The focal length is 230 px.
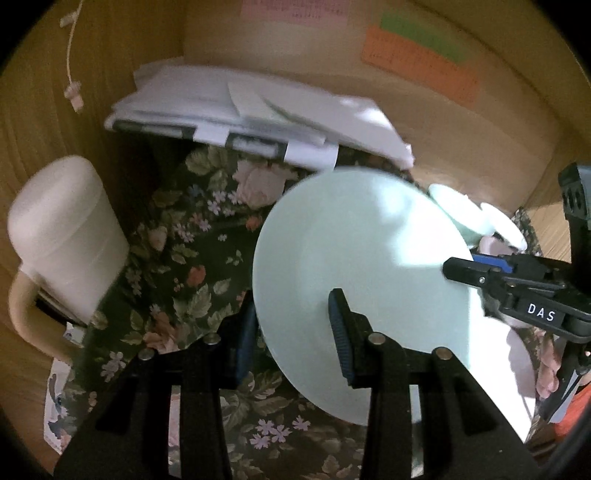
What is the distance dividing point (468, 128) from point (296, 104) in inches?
12.98

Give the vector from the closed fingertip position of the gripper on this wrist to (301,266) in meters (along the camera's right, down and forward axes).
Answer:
(0.004, -0.018, 0.002)

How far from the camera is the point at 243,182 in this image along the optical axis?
8.35 inches

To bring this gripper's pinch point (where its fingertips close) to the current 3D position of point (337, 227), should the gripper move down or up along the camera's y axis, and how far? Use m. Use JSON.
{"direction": "up", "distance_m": 0.042}

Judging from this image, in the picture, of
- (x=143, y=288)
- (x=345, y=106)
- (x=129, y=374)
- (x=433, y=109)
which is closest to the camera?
(x=129, y=374)

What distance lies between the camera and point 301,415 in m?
0.130

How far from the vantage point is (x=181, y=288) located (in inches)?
7.63

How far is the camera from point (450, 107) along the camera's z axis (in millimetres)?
259

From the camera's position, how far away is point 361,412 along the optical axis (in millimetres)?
78

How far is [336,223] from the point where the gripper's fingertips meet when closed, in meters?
0.058

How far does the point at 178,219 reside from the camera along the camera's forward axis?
0.726 feet

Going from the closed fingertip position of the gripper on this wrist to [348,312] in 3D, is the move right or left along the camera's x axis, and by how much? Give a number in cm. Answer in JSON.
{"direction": "right", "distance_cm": 2.4}

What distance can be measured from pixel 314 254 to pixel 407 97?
11.89 inches

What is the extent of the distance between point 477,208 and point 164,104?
0.504m

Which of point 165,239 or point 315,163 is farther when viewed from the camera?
point 165,239

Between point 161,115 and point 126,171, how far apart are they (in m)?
0.078

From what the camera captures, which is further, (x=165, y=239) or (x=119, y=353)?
(x=165, y=239)

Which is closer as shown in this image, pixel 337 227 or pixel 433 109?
pixel 337 227

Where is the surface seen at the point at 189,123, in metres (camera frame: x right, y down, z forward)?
(-0.082, -0.089, 0.145)

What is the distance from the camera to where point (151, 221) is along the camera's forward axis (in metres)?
0.198

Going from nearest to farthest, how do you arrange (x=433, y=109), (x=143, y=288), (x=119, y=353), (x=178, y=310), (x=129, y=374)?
(x=129, y=374) → (x=119, y=353) → (x=143, y=288) → (x=178, y=310) → (x=433, y=109)

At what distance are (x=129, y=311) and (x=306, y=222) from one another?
0.144m

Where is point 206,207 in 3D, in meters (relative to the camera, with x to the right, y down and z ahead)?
(-0.095, -0.032, 0.228)

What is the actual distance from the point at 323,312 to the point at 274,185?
0.461 feet

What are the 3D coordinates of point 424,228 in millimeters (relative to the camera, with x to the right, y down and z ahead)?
(113, -8, 175)

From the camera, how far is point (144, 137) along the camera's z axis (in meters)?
0.192

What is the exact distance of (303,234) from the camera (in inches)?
5.62
